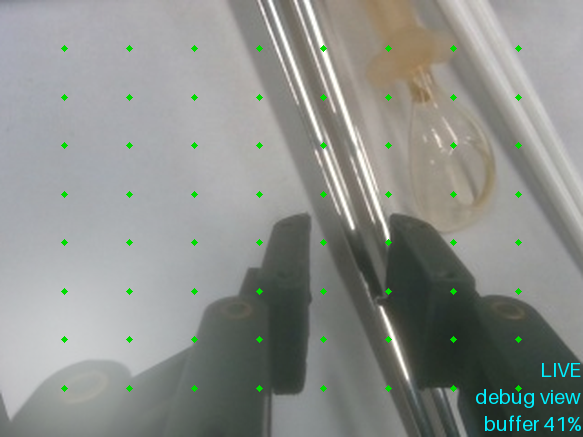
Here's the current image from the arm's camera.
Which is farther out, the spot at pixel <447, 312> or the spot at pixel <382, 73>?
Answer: the spot at pixel <382, 73>
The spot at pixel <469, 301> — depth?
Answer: 70 mm
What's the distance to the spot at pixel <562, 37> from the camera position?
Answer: 130 mm
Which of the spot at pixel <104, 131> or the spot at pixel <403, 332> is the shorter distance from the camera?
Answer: the spot at pixel <403, 332>
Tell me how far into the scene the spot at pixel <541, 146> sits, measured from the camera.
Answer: 123 mm
